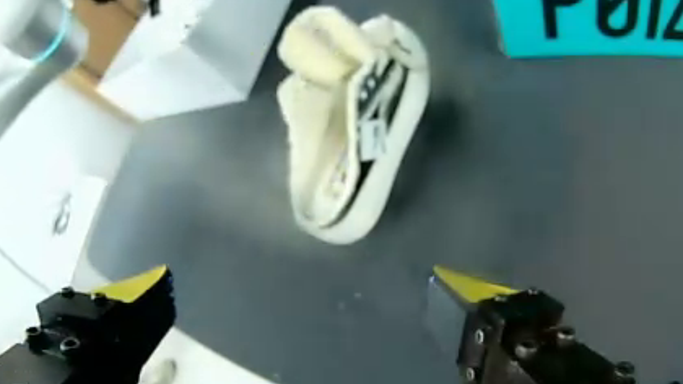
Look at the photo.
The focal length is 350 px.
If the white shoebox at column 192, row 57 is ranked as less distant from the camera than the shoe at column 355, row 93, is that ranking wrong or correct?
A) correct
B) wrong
B) wrong
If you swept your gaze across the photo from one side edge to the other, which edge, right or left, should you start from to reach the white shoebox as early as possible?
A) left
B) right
A) left
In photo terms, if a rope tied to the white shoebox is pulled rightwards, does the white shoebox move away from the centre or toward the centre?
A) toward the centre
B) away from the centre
A) toward the centre
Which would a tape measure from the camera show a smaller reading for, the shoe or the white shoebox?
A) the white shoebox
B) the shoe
B) the shoe
